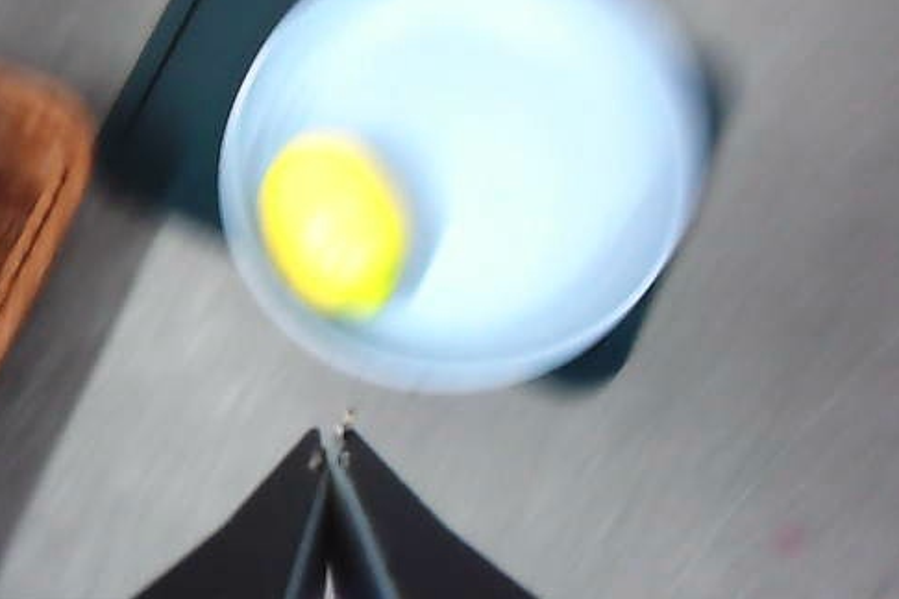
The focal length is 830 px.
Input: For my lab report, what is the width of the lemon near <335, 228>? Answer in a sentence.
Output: It measures about 58 millimeters.
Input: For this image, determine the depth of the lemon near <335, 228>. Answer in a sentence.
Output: It's 318 millimeters away.
